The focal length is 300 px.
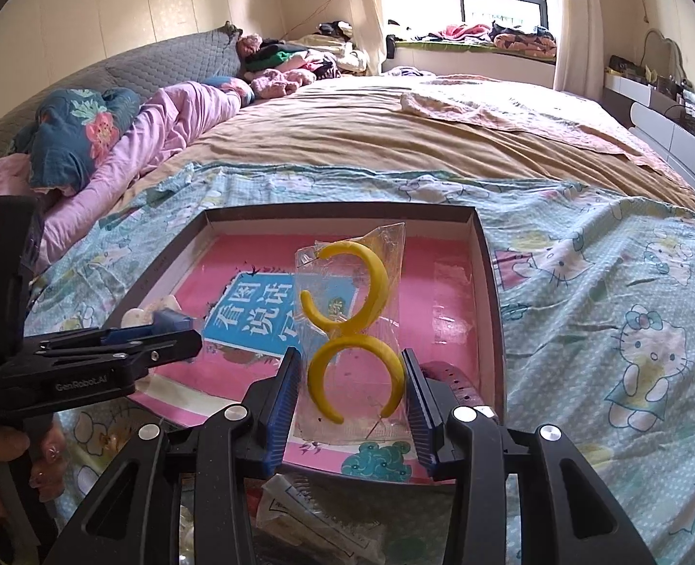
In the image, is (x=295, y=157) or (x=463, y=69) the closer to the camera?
(x=295, y=157)

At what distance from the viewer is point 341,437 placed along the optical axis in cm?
10.9

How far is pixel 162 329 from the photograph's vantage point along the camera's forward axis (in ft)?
0.569

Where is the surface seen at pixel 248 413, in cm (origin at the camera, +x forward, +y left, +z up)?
(7.4, 2.8, -3.6)

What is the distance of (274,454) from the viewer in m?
0.068

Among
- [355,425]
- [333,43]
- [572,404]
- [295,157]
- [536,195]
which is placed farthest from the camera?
[333,43]

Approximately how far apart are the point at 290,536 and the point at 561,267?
269 millimetres

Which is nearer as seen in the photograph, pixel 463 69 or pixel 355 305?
pixel 355 305

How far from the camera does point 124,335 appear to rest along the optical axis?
165mm

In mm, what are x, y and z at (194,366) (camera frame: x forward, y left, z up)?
(202, 119, -65)

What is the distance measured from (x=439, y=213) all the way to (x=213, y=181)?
1.380 ft

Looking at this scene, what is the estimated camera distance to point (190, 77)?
1260 mm

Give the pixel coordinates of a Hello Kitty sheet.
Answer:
(619, 314)

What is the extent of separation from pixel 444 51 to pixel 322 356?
9.289ft

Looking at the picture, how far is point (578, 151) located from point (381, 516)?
2.152 feet

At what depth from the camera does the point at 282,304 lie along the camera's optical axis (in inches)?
9.26

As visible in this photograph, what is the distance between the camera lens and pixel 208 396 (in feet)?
0.602

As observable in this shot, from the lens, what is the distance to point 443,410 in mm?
79
